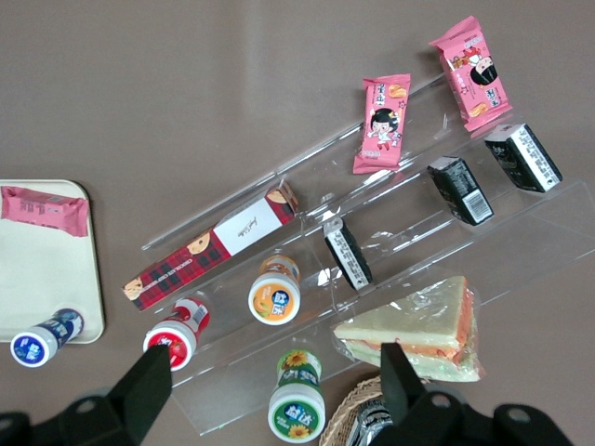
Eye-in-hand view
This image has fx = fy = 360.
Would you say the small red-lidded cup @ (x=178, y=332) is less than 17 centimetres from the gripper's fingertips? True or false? False.
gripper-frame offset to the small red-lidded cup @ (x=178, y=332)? 12.6 centimetres to the left, then 9.6 centimetres down, then 22.7 centimetres forward.
